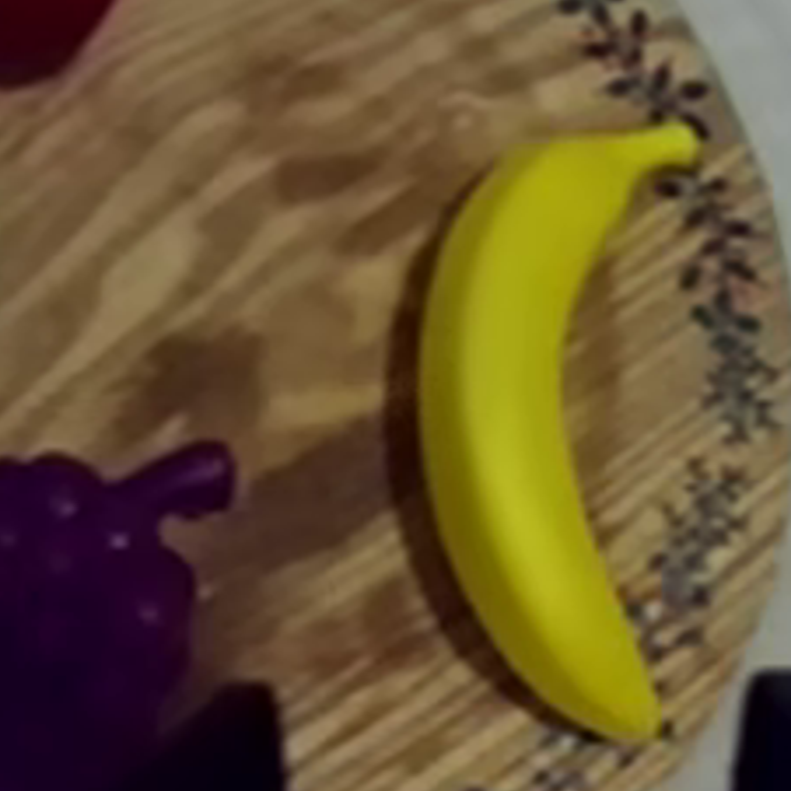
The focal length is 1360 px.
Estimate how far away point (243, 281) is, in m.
0.333
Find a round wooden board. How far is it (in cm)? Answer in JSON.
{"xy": [267, 267], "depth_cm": 33.5}
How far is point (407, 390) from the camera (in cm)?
34.3
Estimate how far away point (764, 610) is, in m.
0.352
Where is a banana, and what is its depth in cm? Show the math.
Position in the image: (526, 439)
Endpoints: (529, 687), (565, 139)
Apparent span = sqrt((565 - 529)^2 + (687 - 139)^2) = 549 px
Physical span: about 13.7 cm
Distance from the camera = focal length * physical span / apparent span = 1360 * 13.7 / 549 = 33.9 cm
